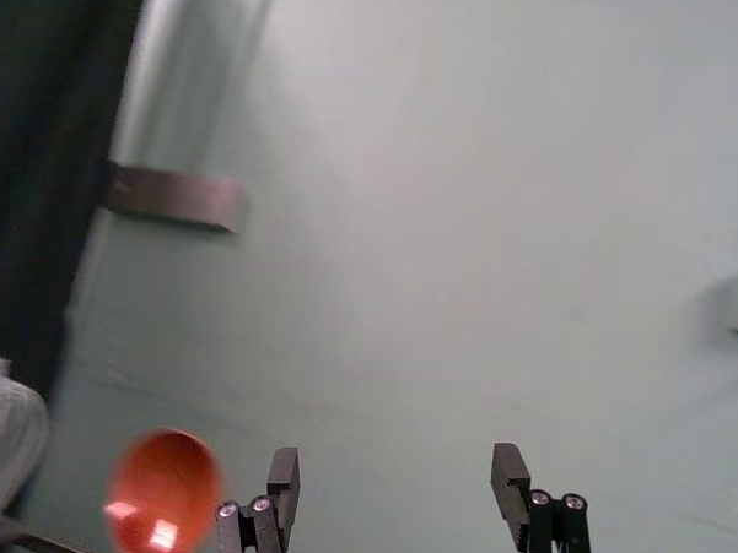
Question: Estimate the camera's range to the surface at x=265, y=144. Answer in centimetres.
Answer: 90.4 cm

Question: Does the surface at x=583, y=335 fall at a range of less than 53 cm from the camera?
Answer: no

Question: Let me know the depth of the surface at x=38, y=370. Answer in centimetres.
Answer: 85.5 cm

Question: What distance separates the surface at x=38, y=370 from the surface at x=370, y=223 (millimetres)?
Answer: 654 mm

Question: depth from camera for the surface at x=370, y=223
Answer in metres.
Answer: 0.834 m

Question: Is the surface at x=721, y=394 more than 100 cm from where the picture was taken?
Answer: no

